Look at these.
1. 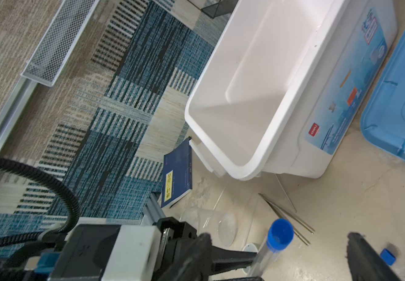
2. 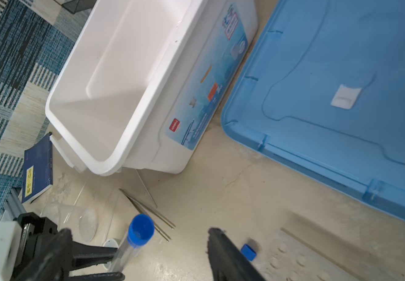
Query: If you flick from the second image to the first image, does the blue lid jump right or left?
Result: right
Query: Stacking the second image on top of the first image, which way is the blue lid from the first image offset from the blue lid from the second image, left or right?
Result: right
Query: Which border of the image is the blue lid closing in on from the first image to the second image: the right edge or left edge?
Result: left edge
